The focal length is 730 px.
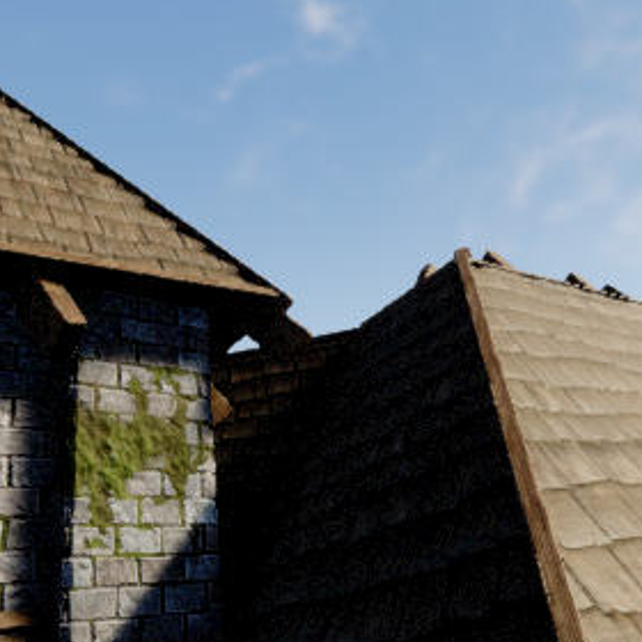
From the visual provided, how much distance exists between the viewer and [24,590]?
4.69 m

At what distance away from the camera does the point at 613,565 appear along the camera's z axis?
2.89 meters

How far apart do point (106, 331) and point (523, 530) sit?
3438 millimetres

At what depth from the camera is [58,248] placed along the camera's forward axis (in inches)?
206

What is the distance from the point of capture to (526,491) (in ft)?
10.1

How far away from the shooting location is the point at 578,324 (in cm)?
569

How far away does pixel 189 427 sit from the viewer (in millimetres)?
5423

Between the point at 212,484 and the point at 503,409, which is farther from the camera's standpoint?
the point at 212,484

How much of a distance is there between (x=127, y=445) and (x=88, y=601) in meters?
0.98

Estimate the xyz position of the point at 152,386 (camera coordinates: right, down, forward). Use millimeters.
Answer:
(-1145, 462, 5408)

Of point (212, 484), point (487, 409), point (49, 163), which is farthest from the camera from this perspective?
point (49, 163)

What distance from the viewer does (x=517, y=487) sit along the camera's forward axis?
10.3 feet

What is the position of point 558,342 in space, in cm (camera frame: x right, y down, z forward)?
(171, 16, 505)

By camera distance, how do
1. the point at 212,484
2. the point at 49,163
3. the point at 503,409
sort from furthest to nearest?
the point at 49,163, the point at 212,484, the point at 503,409

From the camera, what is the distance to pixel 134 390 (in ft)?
17.5

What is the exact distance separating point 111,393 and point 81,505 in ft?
2.53

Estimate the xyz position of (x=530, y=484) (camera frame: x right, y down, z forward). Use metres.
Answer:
(0.93, 0.72, 3.11)

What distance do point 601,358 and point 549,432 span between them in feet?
5.58

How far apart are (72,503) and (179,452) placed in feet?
2.52

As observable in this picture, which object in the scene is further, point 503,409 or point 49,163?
point 49,163

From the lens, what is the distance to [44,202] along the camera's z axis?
18.9ft

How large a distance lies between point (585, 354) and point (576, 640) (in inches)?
119
